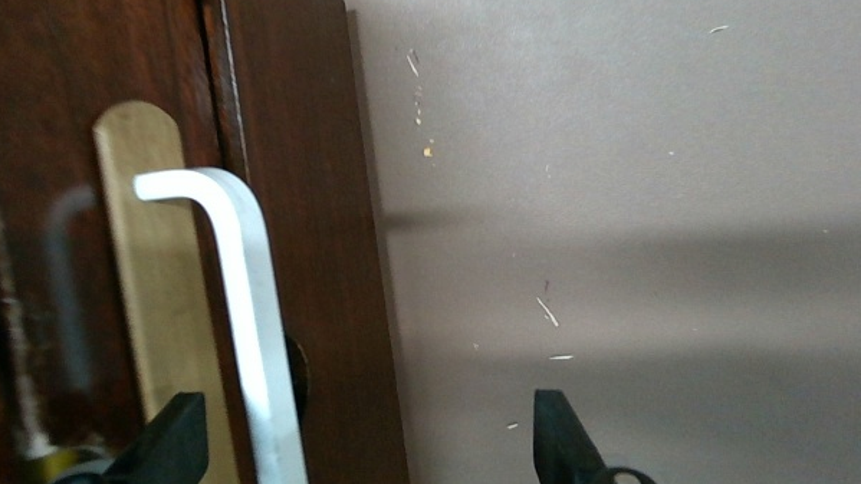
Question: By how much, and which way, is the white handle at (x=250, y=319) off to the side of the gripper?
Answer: left by 3.1cm

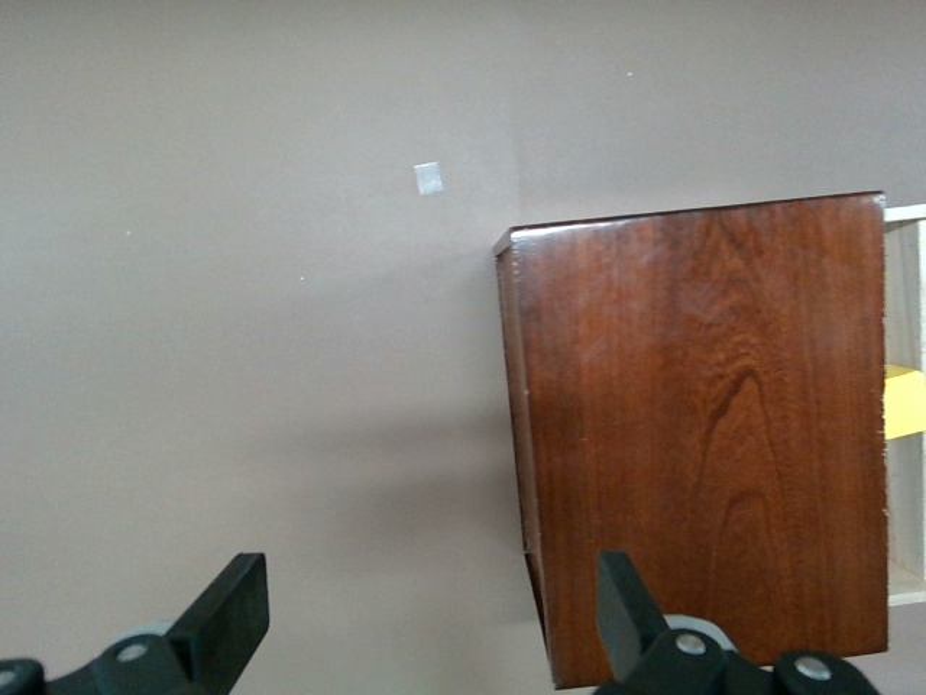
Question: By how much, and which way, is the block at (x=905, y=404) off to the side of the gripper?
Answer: right by 35.0cm

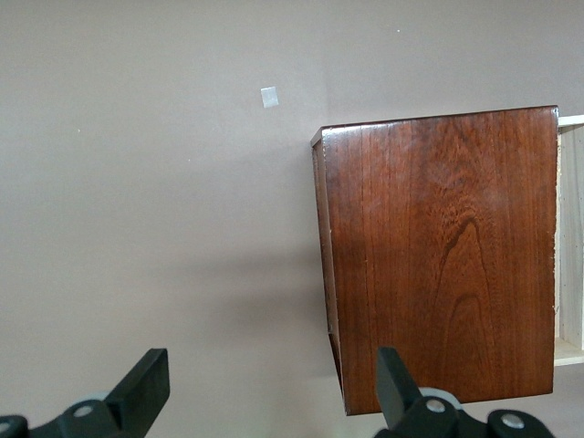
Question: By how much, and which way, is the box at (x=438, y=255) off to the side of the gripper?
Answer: right by 17.2cm

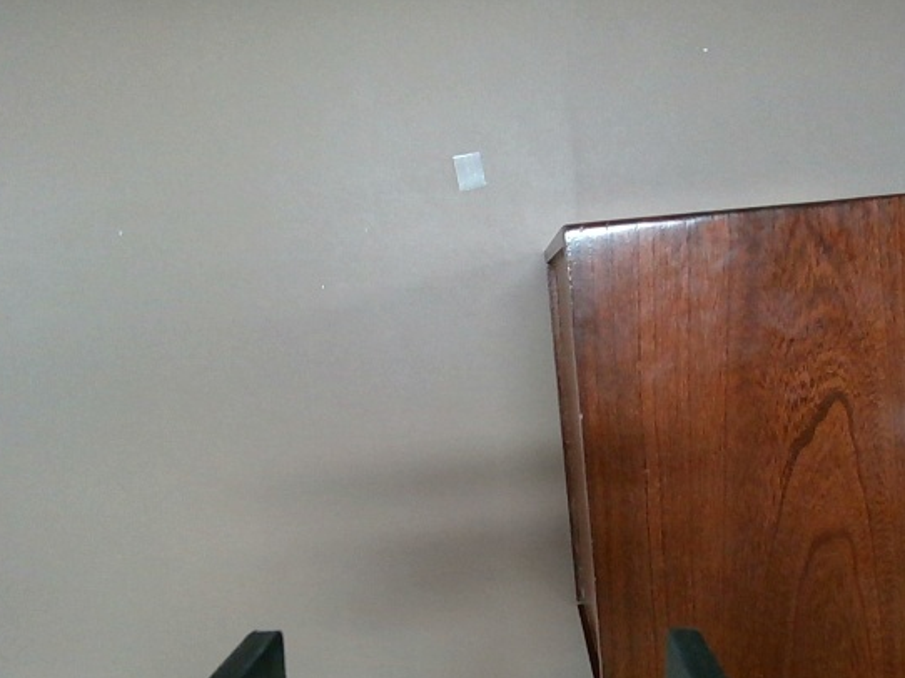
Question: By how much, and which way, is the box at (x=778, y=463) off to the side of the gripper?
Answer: right by 17.2cm

